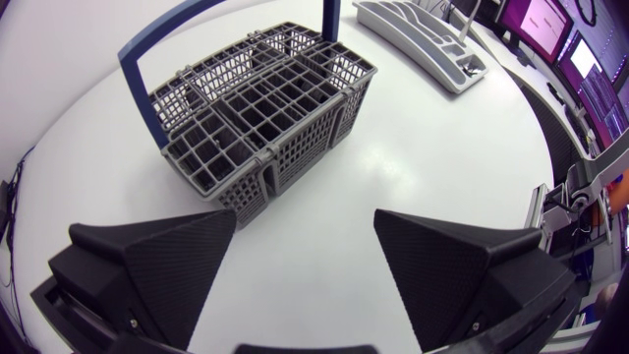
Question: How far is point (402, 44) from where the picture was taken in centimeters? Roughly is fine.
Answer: about 44 centimeters

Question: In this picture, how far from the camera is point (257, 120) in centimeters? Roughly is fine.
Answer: about 19 centimeters

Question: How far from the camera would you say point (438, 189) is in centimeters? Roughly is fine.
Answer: about 29 centimeters

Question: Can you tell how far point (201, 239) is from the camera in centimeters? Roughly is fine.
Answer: about 8 centimeters

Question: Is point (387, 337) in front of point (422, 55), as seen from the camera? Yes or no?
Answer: yes

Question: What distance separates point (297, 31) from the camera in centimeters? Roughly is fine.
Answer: about 25 centimeters

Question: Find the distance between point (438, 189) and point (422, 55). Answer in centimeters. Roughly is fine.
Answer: about 30 centimeters

